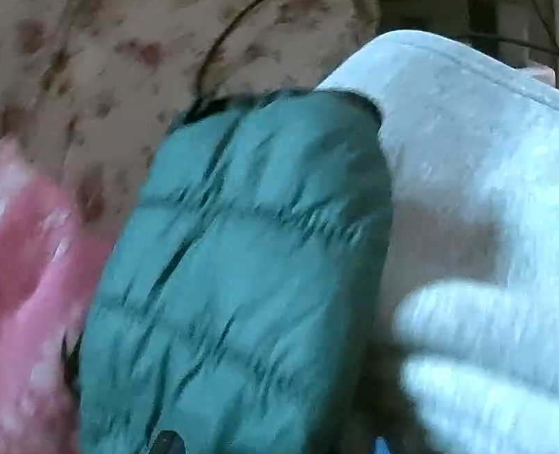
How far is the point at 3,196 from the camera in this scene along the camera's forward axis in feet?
0.744

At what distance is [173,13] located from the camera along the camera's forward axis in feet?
0.992

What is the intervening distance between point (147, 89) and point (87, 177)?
0.078 m

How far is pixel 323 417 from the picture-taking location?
11.1 centimetres

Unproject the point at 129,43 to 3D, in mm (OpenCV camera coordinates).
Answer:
(-110, -145, 292)

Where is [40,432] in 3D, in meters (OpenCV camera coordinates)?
(-0.138, 0.109, 0.194)

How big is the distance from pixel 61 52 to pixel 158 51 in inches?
2.89

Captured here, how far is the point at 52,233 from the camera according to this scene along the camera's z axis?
22.4 centimetres

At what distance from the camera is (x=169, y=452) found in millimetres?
90

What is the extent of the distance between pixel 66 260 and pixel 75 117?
0.376ft

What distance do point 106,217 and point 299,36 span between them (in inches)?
8.44

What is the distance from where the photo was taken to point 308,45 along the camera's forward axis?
34.2cm

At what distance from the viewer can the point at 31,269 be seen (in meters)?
0.217

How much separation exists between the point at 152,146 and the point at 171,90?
46 millimetres

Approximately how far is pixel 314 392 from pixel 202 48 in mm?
278

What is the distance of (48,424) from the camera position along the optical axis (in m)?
0.195

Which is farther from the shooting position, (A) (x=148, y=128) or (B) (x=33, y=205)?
(A) (x=148, y=128)

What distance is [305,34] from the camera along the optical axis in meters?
0.342

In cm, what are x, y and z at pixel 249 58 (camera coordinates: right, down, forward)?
(-2.3, -13.5, 32.1)
